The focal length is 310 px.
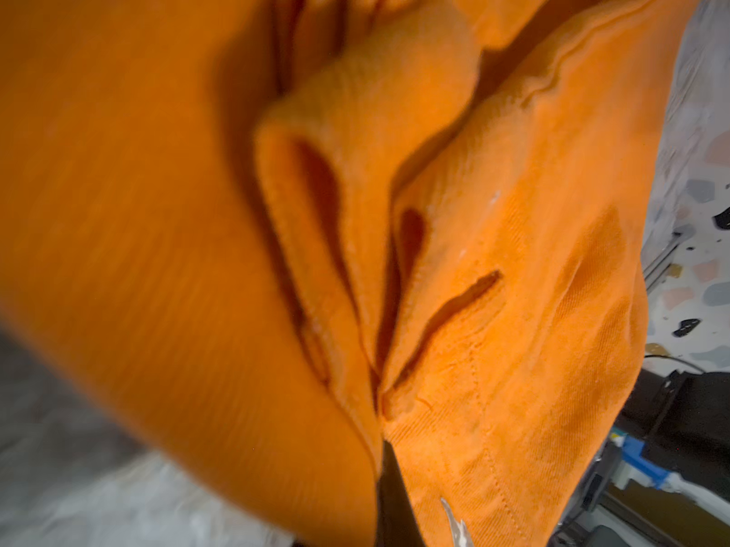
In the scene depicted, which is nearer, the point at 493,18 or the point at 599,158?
the point at 493,18

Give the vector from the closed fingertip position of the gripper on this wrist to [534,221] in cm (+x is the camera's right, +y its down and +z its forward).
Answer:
(6.6, -7.1, 2.4)

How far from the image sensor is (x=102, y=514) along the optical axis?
87 millimetres

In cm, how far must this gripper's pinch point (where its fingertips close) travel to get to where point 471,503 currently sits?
6.9

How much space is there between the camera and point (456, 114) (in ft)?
0.248

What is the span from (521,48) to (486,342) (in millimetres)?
95

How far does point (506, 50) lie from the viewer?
0.099m

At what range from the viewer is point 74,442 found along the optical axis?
0.078 metres

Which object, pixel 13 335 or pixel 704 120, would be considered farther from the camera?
pixel 704 120

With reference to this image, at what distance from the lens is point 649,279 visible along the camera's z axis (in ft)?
1.489

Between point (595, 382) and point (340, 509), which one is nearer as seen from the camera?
point (340, 509)

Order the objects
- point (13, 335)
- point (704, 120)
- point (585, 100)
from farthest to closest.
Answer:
point (704, 120) > point (585, 100) > point (13, 335)

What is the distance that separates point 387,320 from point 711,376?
370 millimetres

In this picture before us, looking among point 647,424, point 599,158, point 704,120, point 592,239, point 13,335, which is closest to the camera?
point 13,335

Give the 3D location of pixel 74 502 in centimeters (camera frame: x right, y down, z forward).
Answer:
(-8.0, 5.9, 8.2)

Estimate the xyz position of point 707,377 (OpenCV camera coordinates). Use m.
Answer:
(0.309, 0.088, 0.280)

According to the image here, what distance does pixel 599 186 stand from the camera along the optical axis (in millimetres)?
158

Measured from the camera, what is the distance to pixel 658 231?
415 mm

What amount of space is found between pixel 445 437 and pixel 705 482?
0.980 feet

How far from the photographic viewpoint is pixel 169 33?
1.99 inches

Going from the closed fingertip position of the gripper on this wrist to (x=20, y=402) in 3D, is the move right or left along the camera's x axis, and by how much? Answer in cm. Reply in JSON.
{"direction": "left", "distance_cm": 7.9}

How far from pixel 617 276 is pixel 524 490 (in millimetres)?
121

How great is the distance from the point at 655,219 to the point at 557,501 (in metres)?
0.398

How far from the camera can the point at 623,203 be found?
7.17 inches

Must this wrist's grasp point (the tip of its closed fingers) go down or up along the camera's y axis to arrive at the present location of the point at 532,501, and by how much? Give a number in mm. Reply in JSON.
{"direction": "down", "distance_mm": 49}

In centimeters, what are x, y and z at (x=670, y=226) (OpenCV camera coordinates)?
(44.4, -6.4, 45.5)

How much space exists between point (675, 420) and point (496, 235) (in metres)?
0.309
